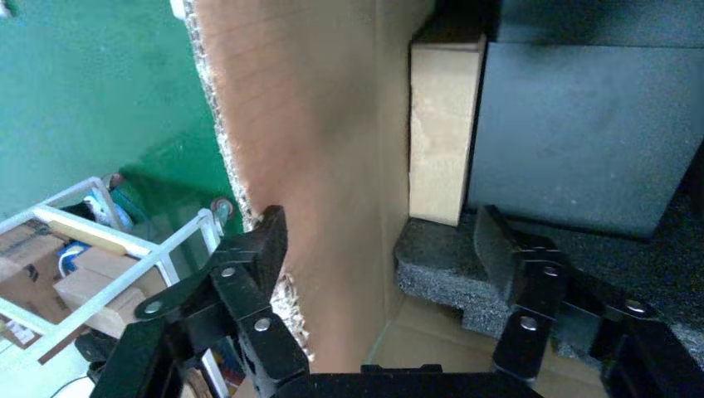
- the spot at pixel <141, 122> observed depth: 119 cm
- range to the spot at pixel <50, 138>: 147 cm
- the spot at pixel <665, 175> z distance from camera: 28 cm
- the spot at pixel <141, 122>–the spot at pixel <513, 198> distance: 123 cm
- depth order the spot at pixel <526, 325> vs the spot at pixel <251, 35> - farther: The spot at pixel <251, 35>
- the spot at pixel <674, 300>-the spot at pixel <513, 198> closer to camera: The spot at pixel <674, 300>
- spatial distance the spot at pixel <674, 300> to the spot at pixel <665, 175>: 9 cm
